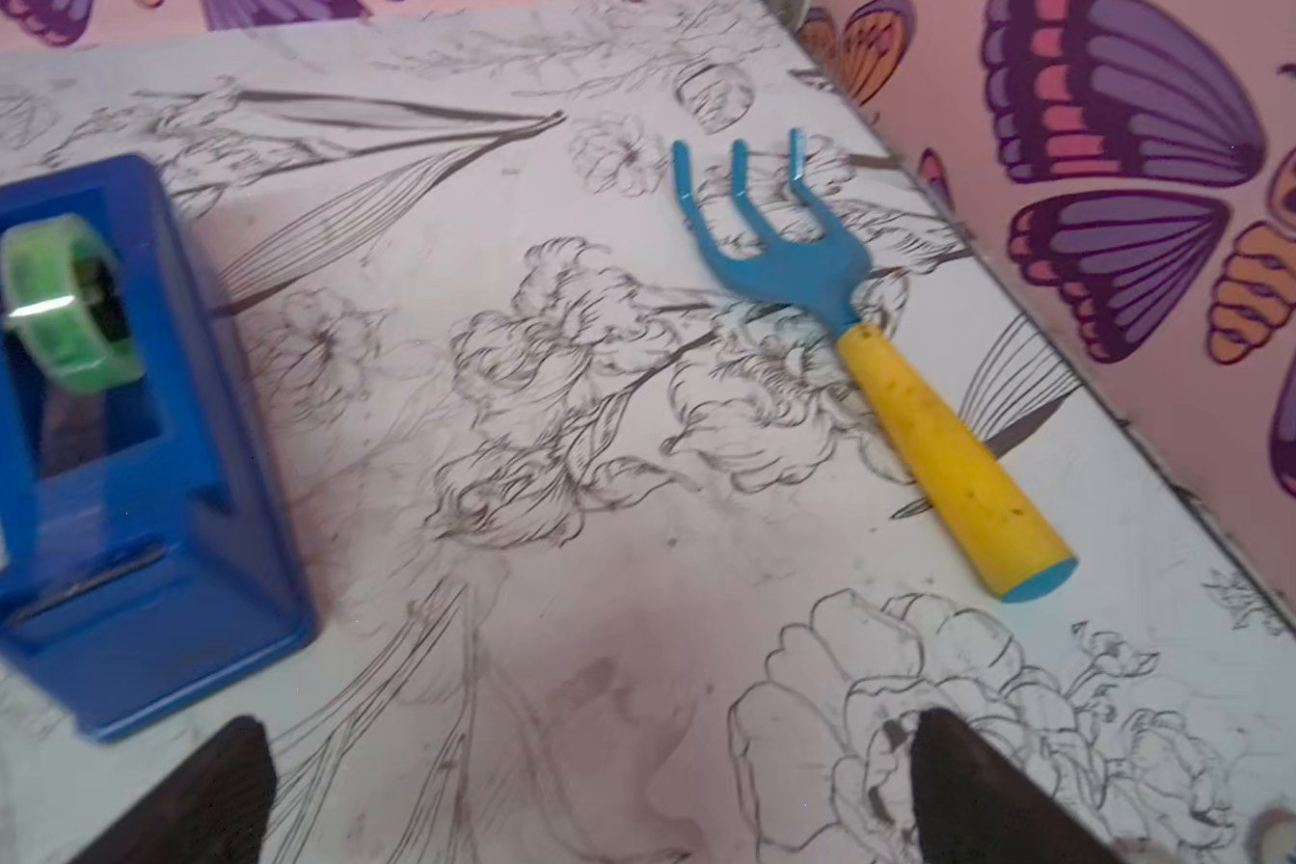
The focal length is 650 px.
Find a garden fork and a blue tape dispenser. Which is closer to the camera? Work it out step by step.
Garden fork: pixel (810, 276), depth: about 27.5 cm
Blue tape dispenser: pixel (148, 593), depth: about 14.7 cm
Compare the depths: 14.7 < 27.5
Closer to the camera: blue tape dispenser
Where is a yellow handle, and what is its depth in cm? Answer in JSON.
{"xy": [1003, 532], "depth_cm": 19.9}
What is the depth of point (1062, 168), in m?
0.314
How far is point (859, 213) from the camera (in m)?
0.312
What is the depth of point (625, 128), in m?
0.344
